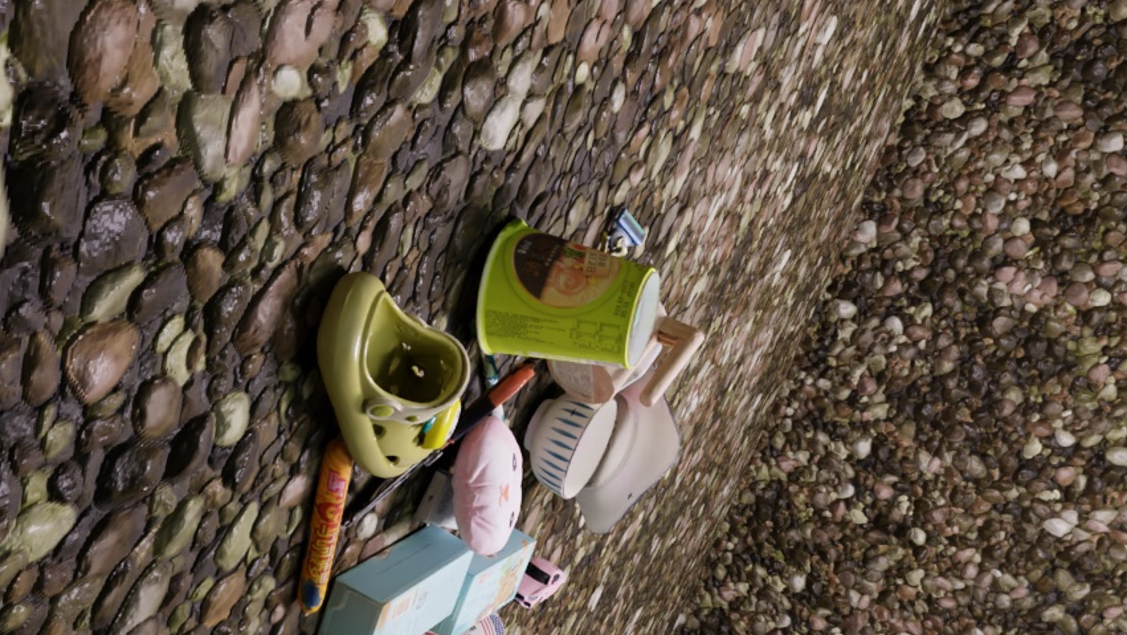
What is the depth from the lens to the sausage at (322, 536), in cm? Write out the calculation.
Edge pixels: (342, 440), (306, 613)
Physical span across the line of sight ≈ 12.8 cm
Span in pixels = sqrt((342 - 306)^2 + (613 - 440)^2) = 177 px
Focal length ≈ 1220 px
Distance from the camera = focal length * physical span / span in pixels = 1220 * 12.8 / 177 = 88.2 cm
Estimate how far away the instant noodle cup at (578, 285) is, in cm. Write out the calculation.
Edge pixels: (477, 294), (659, 294)
Physical span across the line of sight ≈ 14.4 cm
Span in pixels = 659 - 477 = 182 px
Distance from the camera = focal length * physical span / span in pixels = 1220 * 14.4 / 182 = 96.5 cm
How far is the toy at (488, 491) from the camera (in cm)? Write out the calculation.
Edge pixels: (493, 411), (492, 555)
Physical span across the line of sight ≈ 12.8 cm
Span in pixels = sqrt((493 - 492)^2 + (555 - 411)^2) = 144 px
Distance from the camera = focal length * physical span / span in pixels = 1220 * 12.8 / 144 = 108.4 cm
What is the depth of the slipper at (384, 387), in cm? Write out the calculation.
Edge pixels: (369, 272), (371, 475)
Physical span across the line of sight ≈ 13.4 cm
Span in pixels = sqrt((371 - 369)^2 + (475 - 272)^2) = 203 px
Distance from the camera = focal length * physical span / span in pixels = 1220 * 13.4 / 203 = 80.5 cm
